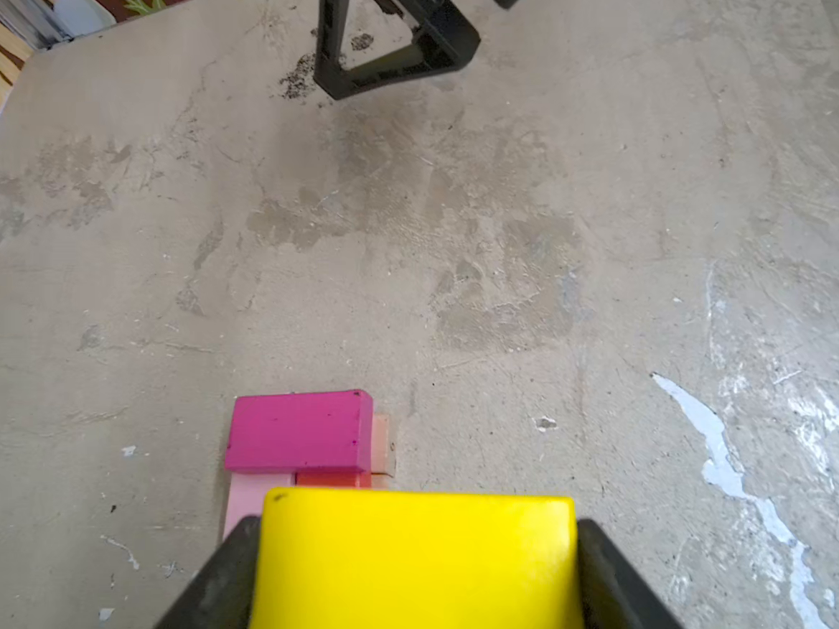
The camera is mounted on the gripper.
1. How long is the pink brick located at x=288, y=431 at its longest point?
~2.5 inches
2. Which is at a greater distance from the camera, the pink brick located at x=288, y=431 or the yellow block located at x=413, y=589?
the pink brick
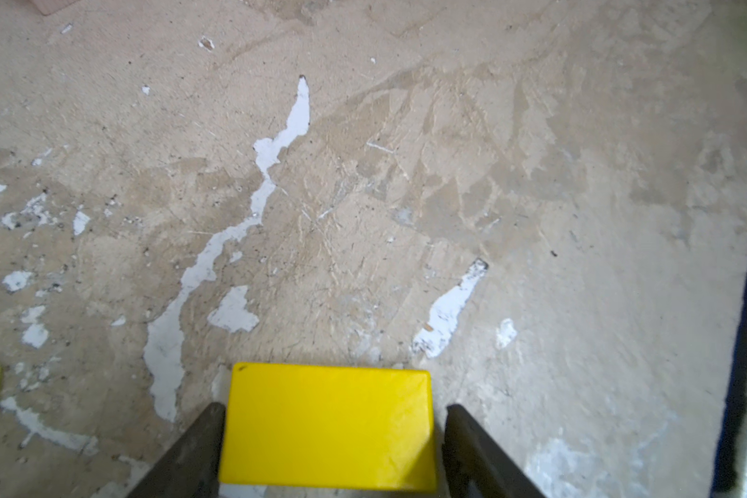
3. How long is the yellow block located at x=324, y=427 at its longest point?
~2.3 inches
